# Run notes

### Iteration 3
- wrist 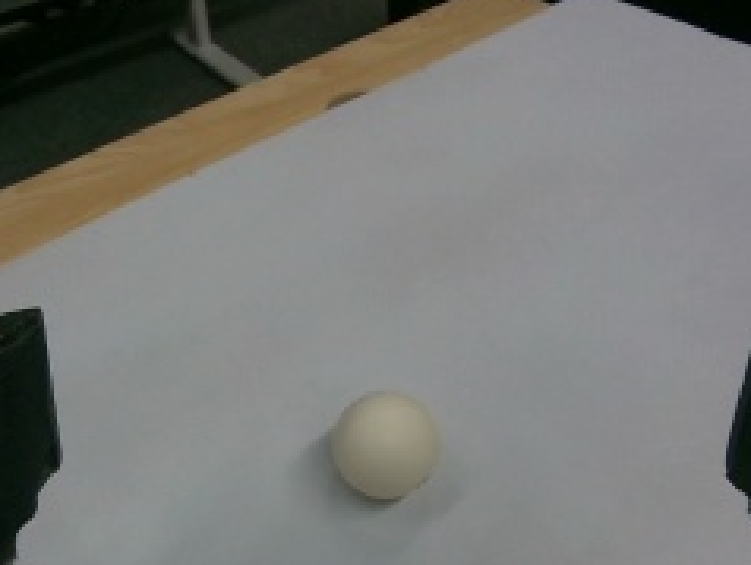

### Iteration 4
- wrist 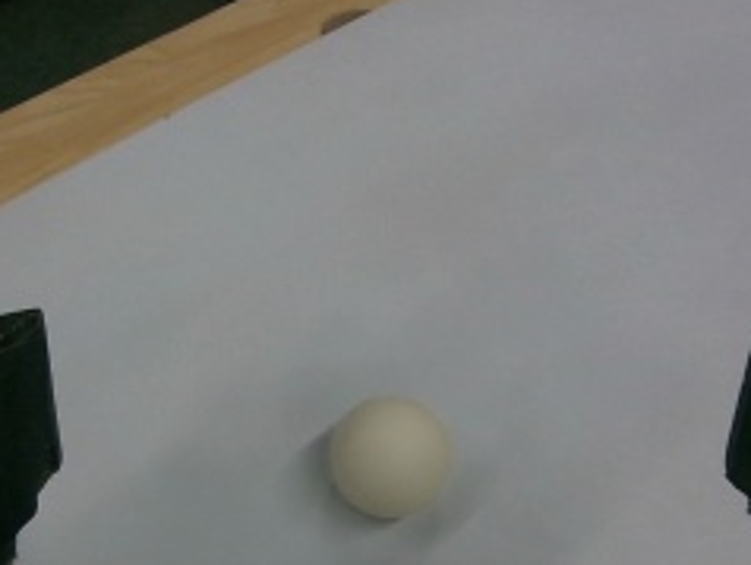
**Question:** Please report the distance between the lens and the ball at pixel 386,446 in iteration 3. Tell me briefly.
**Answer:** Roughly 245 millimetres.

